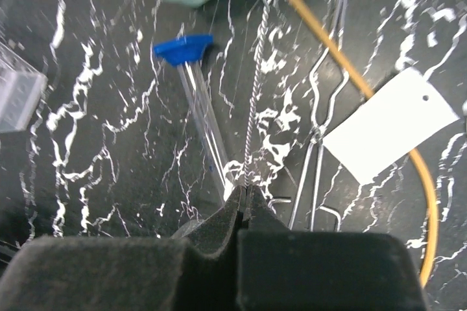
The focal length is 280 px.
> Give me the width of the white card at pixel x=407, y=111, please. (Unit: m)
roughly 0.057 m
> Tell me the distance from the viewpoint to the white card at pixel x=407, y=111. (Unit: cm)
roughly 23.9 cm
